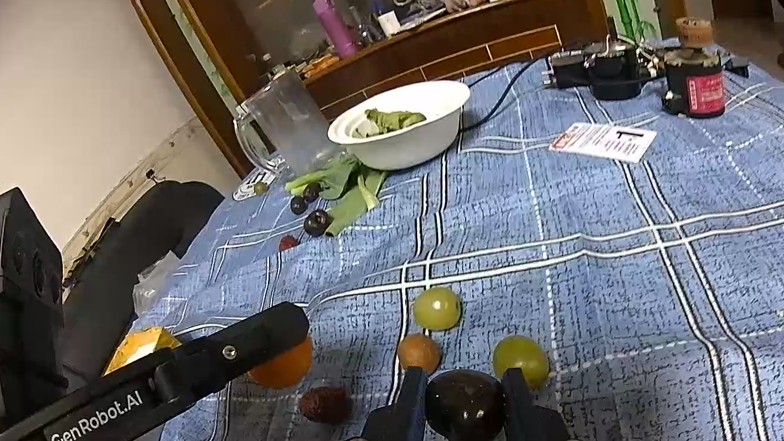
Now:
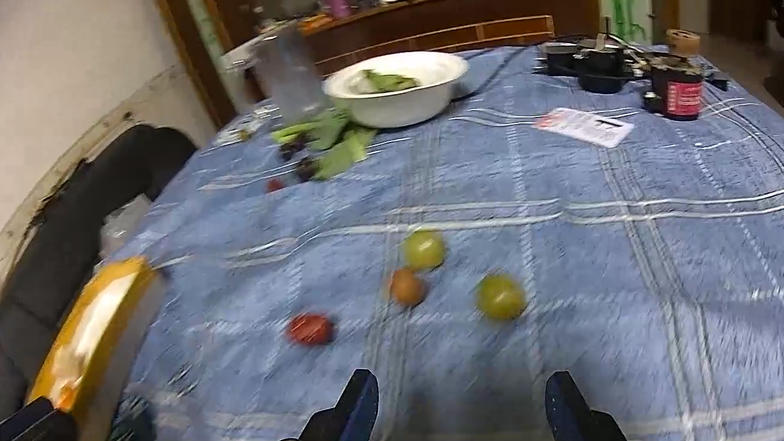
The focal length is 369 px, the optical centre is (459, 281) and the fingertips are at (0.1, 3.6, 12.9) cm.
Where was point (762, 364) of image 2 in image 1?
out of view
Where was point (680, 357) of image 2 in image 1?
[729, 414]
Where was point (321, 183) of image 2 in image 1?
[331, 238]
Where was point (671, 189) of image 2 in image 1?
[706, 202]
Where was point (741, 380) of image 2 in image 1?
out of view
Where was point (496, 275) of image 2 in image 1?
[516, 333]
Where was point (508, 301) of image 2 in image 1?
[529, 366]
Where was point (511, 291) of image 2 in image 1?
[532, 352]
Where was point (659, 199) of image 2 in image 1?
[694, 217]
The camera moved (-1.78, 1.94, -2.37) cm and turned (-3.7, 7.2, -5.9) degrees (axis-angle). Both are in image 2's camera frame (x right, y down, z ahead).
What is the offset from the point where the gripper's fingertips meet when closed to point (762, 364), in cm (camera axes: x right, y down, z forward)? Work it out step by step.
Same point in image 1: out of view, so can't triangulate
Estimated depth ≈ 13.4 cm
Right of the camera ≈ 15.1 cm
Down from the camera ≈ 4.2 cm
Offset = (right, down, depth) - fingertips = (15.1, 4.2, 13.4) - (0.1, 3.6, 12.9) = (15.0, 0.6, 0.5) cm
Would closing now pinch that exact spot? no
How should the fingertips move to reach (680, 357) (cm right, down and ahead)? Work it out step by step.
Same point in image 1: (729, 414)
Lens distortion: too large to triangulate
Estimated depth ≈ 15.3 cm
Right of the camera ≈ 10.7 cm
Down from the camera ≈ 3.7 cm
Offset = (right, down, depth) - fingertips = (10.7, 3.7, 15.3) - (0.1, 3.6, 12.9) = (10.6, 0.1, 2.4) cm
Would closing now pinch that exact spot? no
